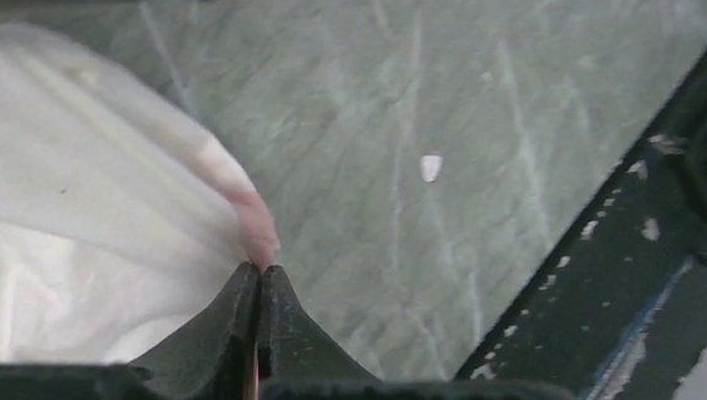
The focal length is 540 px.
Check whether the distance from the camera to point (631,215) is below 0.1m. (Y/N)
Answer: N.
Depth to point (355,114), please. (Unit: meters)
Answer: 0.192m.
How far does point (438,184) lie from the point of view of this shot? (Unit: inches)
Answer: 8.4in.
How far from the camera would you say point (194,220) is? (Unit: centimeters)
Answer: 16.2cm.
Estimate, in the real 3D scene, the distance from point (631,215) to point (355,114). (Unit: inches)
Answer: 6.1in.
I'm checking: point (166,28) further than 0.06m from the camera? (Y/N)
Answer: Y.
